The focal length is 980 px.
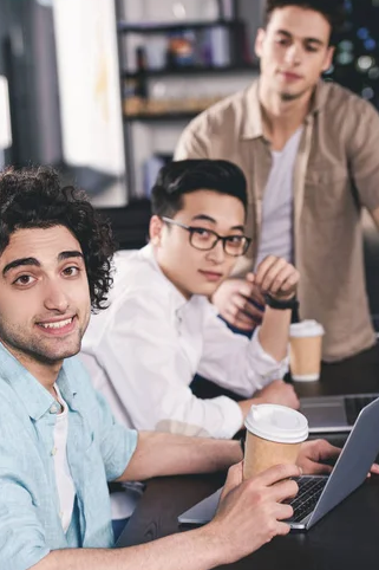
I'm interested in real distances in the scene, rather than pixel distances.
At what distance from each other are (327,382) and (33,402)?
112 cm

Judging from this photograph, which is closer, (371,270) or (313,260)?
(313,260)

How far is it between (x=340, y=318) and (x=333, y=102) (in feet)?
2.09

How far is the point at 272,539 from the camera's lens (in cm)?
147

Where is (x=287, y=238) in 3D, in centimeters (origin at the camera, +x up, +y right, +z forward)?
(14, 29, 292)

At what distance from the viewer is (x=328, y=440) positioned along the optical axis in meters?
1.93

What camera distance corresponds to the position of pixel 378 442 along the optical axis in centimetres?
165

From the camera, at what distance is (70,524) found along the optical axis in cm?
153

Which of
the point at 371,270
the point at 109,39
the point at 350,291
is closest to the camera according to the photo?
the point at 350,291

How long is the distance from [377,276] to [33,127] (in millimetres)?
8127

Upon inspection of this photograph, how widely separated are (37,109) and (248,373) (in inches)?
412

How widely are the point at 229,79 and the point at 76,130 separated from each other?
637 centimetres

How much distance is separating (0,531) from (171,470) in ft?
2.12

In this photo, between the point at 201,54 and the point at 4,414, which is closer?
the point at 4,414

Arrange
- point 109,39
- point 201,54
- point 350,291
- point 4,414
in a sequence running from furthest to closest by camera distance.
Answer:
point 109,39 → point 201,54 → point 350,291 → point 4,414

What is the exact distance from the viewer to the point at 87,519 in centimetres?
153

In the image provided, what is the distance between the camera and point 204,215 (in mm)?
2216

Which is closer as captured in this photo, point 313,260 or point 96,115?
point 313,260

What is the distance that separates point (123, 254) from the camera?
8.44 feet

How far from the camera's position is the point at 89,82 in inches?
490

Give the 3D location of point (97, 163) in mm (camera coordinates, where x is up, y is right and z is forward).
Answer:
(1615, -1229, 13120)

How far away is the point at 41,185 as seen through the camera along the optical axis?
5.22 ft

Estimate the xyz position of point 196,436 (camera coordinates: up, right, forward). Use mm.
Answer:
(-295, 14, 1907)
